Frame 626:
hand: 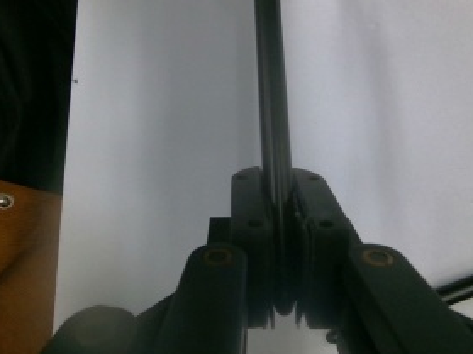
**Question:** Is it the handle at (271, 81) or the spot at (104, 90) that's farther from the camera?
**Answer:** the spot at (104, 90)

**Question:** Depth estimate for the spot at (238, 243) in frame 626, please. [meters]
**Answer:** 0.078 m

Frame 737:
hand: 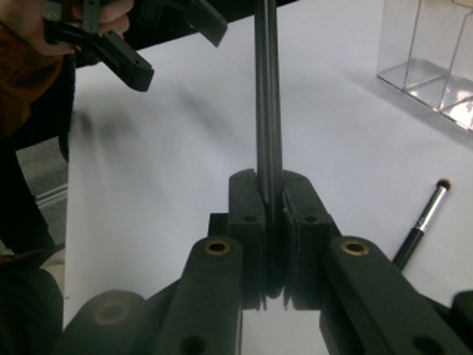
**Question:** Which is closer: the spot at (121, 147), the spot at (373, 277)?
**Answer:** the spot at (373, 277)

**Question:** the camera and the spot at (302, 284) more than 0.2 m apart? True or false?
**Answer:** false

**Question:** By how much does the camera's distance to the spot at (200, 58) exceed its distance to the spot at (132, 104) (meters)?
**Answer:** 0.059 m

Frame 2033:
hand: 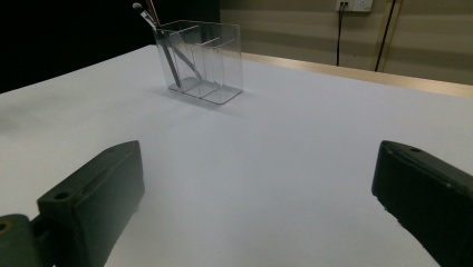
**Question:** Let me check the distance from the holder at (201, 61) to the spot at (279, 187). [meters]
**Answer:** 0.204 m

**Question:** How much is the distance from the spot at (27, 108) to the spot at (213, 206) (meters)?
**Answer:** 0.394 m

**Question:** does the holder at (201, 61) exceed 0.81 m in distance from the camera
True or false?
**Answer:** false

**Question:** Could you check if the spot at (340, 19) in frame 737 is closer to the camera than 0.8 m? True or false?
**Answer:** true

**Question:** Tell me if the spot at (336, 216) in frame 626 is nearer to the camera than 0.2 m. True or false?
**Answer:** true

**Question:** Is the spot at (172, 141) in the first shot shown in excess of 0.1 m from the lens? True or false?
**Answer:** true

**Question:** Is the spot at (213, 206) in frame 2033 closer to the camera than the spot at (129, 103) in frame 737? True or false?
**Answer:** true

